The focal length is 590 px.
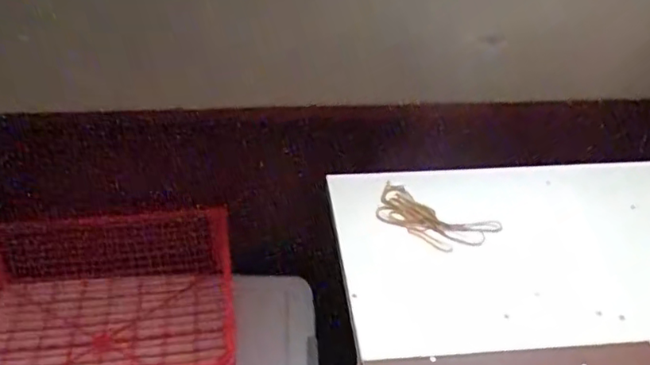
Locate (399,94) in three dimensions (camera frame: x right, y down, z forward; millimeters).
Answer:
(120, -143, 945)

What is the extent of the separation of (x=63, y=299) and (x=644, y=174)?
95.8 cm

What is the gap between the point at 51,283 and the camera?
1073mm

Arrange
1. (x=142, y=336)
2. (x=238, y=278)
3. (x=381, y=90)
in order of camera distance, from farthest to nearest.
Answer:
(x=238, y=278), (x=142, y=336), (x=381, y=90)

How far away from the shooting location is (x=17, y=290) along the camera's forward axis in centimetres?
105.2

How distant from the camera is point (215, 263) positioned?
1086mm

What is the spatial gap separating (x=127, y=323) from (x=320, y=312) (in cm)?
38.2

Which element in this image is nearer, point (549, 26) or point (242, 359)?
point (549, 26)

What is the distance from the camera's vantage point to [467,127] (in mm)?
1033

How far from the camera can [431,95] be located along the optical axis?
37.84 inches

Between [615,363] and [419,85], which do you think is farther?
[419,85]

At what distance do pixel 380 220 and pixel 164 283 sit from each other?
0.581 meters

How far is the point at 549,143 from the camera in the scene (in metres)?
1.098

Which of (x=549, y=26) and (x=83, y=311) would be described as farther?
(x=83, y=311)

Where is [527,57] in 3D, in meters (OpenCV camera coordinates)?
(0.336, -0.208, 0.972)

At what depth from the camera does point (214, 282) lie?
1093 millimetres

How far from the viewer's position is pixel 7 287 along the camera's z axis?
1.049m

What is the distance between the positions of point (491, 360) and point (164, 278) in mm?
757

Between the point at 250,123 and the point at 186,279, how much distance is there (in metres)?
0.540

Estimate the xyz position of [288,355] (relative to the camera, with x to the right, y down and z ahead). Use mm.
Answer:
(-65, 312, 1055)

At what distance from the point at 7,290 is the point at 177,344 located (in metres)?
0.325

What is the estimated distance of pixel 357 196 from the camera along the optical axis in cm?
68.8

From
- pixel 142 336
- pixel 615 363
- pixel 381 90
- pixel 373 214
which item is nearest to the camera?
pixel 615 363
